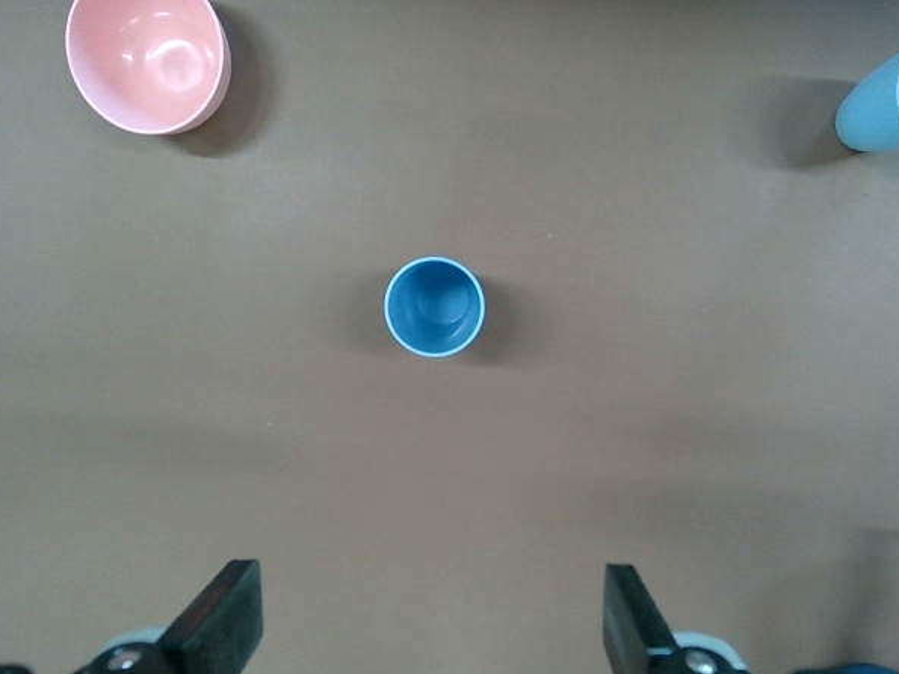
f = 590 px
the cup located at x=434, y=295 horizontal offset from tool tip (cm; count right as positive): -2.6
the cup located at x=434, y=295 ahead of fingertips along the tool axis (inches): 16.2
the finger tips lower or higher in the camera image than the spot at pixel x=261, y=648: higher
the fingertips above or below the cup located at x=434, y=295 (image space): below
